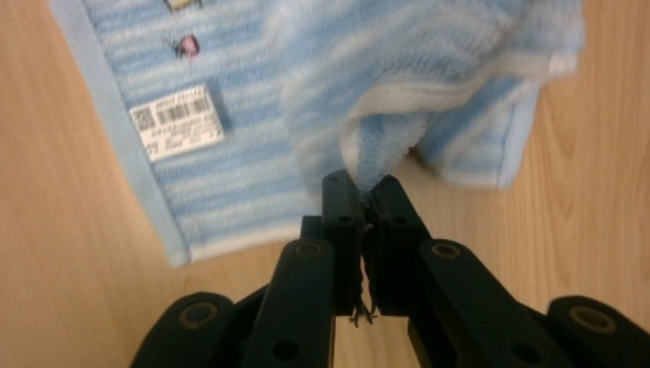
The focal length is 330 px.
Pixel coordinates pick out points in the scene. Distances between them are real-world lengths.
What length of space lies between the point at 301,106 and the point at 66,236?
0.443ft

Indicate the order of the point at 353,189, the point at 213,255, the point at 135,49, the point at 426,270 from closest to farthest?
the point at 426,270
the point at 353,189
the point at 135,49
the point at 213,255

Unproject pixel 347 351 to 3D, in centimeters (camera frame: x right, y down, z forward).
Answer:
(1.4, 10.4, 20.5)

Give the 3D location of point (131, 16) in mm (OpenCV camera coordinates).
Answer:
(-87, -75, 148)

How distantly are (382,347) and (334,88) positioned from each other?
0.16 metres

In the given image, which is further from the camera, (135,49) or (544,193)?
(544,193)

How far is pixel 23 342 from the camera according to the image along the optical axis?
176 millimetres

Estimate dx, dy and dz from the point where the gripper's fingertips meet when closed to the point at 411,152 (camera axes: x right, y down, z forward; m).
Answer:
(0.039, -0.023, 0.070)

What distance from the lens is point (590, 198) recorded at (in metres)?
0.20

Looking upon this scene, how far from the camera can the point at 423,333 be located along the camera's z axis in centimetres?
7.3

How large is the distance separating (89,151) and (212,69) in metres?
0.07

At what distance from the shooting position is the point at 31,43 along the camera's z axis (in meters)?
0.15

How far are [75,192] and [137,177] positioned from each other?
0.099 feet

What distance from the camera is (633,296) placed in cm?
22.8

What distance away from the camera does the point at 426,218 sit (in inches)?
7.52

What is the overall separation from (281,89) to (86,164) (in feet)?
0.33

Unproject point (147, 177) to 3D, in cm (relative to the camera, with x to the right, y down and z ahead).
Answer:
(-8.8, -0.3, 16.5)

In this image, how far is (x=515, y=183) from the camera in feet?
0.64

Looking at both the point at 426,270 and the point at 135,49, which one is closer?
the point at 426,270

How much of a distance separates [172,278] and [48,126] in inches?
3.70

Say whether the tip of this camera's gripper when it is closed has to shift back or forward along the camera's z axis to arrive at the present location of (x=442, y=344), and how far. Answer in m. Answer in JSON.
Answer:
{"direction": "back", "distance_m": 0.045}

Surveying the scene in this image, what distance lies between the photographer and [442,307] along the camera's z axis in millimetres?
61

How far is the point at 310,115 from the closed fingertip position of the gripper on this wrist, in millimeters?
66

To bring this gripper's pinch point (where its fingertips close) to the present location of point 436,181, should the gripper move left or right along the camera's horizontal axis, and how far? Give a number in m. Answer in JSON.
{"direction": "right", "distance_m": 0.054}

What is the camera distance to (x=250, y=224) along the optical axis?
7.00 inches

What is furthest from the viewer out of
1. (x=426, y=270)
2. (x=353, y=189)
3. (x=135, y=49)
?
(x=135, y=49)
